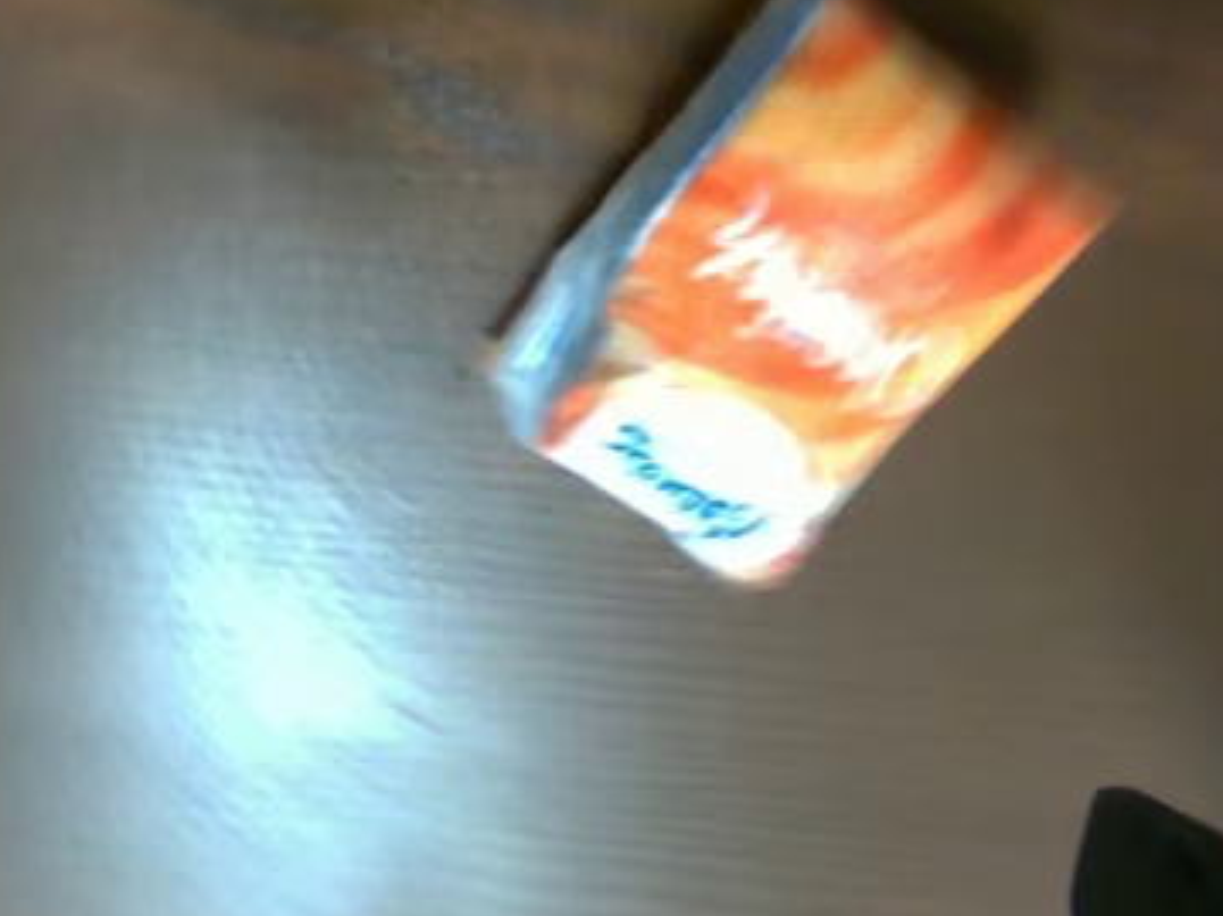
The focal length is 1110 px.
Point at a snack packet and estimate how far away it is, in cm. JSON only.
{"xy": [843, 219], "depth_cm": 14.6}
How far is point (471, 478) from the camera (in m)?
0.193
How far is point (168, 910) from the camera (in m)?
0.229
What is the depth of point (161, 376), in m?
0.183
